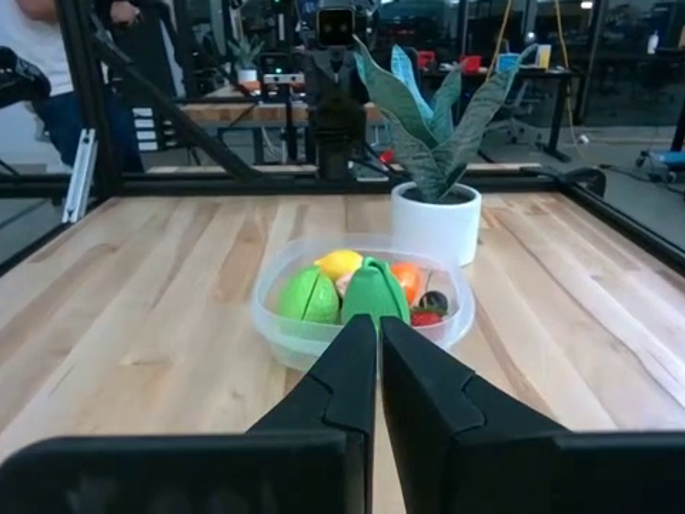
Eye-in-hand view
Input: How far back from the lens is the point at <645, 397>? Reply in plain English.
Output: The point at <645, 397> is at a depth of 32.1cm.
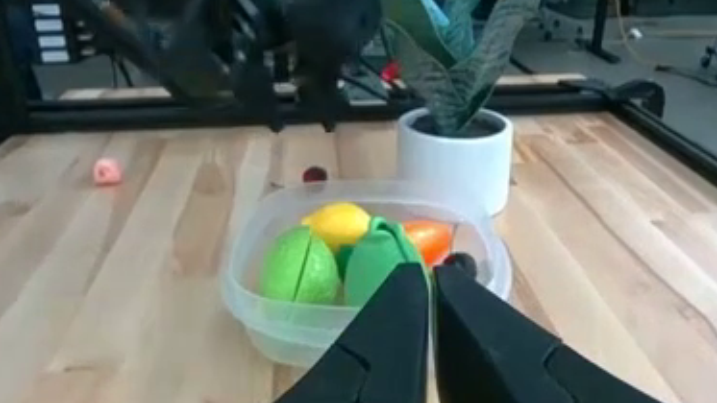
Input: How far back from the lens is the point at <435, 152>? Reply in plain English.
Output: The point at <435, 152> is at a depth of 49.9cm.
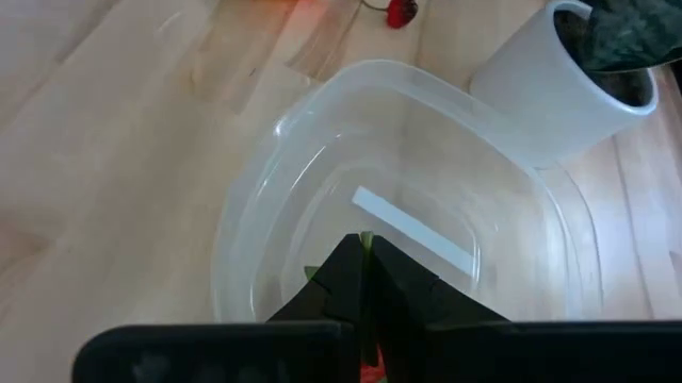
Input: How far back from the lens is the point at <594, 221>? Reply in plain English.
Output: The point at <594, 221> is at a depth of 26.4cm.
